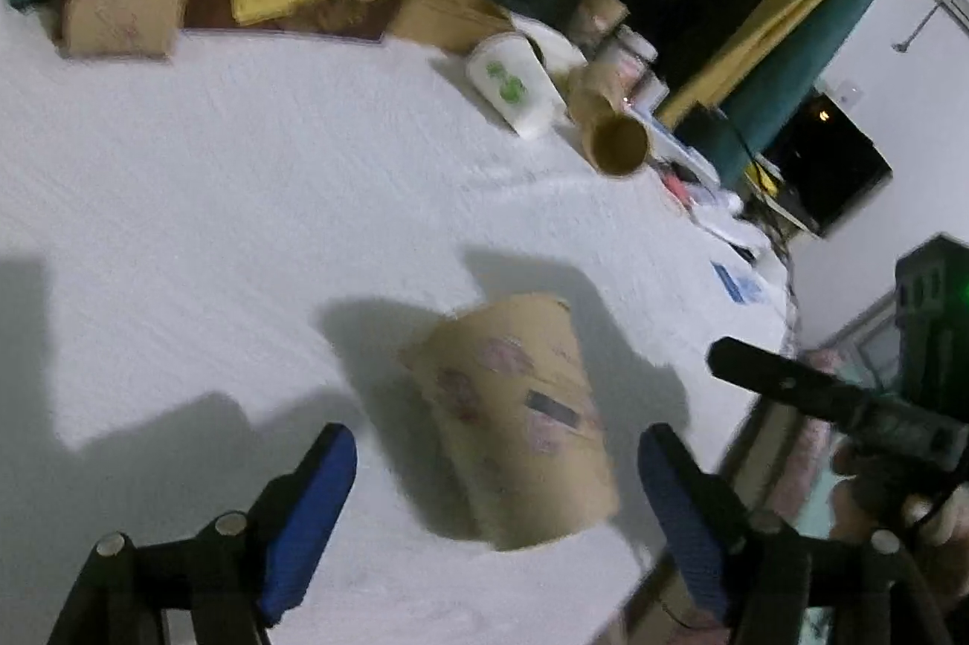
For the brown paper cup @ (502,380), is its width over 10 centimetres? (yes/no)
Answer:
no
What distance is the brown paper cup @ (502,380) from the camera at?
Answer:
15.1 centimetres
